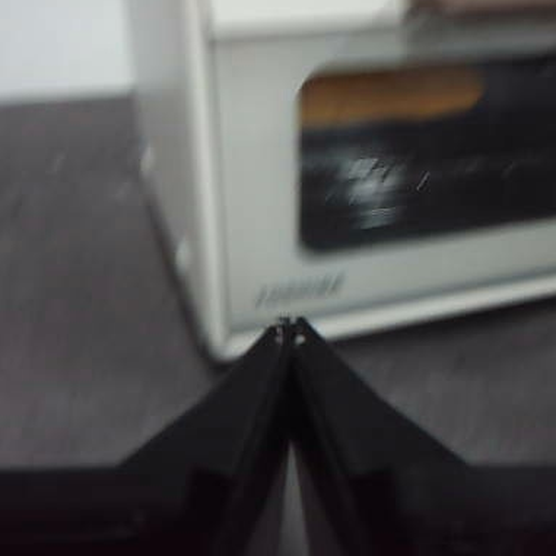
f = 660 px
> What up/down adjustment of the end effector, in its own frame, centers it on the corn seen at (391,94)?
up: 2.2 cm
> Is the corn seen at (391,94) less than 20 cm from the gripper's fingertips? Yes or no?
yes
